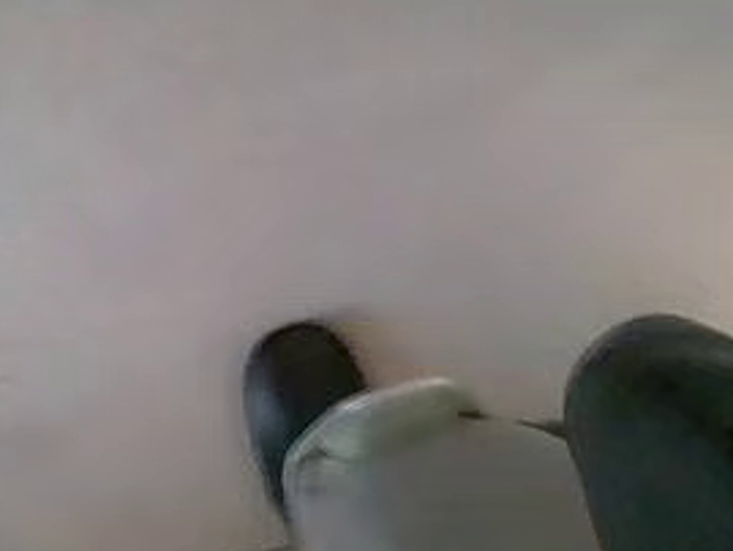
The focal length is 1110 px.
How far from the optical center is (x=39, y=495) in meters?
0.62

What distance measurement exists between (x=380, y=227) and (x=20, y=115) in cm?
20.9

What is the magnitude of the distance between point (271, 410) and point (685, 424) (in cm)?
52.8

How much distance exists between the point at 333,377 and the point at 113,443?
0.434 feet

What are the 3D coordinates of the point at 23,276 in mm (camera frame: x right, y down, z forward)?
(-193, 0, 608)

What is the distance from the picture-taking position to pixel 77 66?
1.983 feet

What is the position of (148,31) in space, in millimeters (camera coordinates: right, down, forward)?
(-120, -135, 607)

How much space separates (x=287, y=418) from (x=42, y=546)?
0.17m

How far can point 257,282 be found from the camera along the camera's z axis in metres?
0.62

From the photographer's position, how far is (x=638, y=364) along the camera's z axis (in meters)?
0.10

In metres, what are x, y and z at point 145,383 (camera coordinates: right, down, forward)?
(-0.125, 0.060, 0.618)

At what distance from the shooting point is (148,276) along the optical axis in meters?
0.61

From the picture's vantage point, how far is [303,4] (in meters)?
0.61

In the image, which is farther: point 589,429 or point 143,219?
point 143,219

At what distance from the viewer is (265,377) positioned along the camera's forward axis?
61.1cm

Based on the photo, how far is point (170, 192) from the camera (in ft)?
2.01

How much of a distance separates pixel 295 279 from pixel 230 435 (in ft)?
0.31

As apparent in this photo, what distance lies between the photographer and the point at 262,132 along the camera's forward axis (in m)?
0.61

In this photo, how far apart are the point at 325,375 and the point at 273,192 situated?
0.344ft
